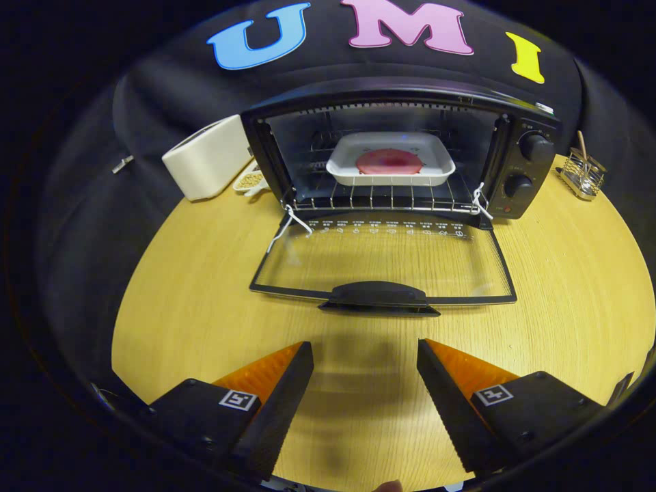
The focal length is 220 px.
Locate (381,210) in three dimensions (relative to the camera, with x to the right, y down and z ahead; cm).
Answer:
(6.3, -4.9, 26.0)

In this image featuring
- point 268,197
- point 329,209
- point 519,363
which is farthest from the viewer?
point 268,197

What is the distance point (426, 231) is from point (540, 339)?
0.211m

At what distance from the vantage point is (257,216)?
35.4cm

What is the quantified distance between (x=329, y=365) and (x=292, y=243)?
0.591ft

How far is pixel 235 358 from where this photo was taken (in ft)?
0.715

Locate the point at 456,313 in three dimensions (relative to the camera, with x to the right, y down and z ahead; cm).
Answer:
(12.9, 7.9, 19.2)

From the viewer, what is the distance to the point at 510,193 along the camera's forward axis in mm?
189

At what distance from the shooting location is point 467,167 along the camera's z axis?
0.825 ft

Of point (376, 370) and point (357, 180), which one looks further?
point (357, 180)

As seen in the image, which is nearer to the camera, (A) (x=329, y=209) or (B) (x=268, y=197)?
(A) (x=329, y=209)

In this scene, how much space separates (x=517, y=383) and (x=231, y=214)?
0.442 metres

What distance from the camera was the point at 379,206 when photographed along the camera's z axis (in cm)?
25.5

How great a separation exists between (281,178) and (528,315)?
1.130 ft

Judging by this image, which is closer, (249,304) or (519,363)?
(519,363)

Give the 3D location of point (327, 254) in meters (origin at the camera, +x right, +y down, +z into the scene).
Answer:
(-0.001, 0.012, 0.273)

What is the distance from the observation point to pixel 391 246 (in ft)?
0.837

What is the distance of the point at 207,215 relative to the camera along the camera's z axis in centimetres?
40.9

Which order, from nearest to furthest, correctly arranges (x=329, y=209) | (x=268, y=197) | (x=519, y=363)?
1. (x=519, y=363)
2. (x=329, y=209)
3. (x=268, y=197)

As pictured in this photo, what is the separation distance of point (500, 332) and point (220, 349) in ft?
1.065

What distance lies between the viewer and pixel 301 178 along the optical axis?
297 mm

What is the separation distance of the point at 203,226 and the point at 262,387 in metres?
0.391

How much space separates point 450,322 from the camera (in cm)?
18.8
